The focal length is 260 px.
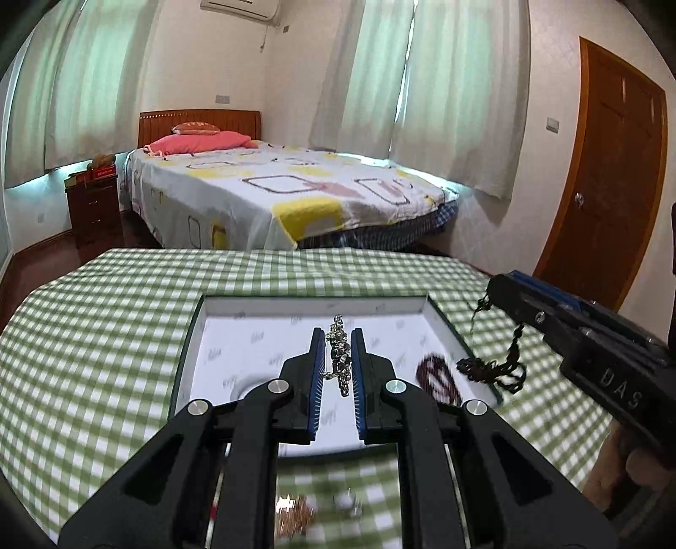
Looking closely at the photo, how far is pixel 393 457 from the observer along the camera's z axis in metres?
0.19

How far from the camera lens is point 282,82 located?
6.979 feet

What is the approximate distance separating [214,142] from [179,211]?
1.27 m

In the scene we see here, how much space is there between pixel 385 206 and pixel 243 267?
61.3 centimetres

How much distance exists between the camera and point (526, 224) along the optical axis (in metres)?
1.34

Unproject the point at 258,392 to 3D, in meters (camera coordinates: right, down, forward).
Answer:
(-0.025, 0.038, 0.074)

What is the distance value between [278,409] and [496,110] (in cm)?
177.9

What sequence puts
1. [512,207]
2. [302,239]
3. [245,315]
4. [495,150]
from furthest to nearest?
[512,207]
[495,150]
[302,239]
[245,315]

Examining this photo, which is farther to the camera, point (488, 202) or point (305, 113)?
point (305, 113)

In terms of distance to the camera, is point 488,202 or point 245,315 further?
point 488,202

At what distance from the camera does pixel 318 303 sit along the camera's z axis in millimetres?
350

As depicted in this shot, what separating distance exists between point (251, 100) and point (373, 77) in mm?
1485

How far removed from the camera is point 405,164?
1668 millimetres

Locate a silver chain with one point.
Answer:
(339, 357)

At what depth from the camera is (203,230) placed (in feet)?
2.38

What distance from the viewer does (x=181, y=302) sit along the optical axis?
0.33m

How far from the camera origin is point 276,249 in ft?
1.82

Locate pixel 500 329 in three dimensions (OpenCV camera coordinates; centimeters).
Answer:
(28.7, 10.1, 39.0)
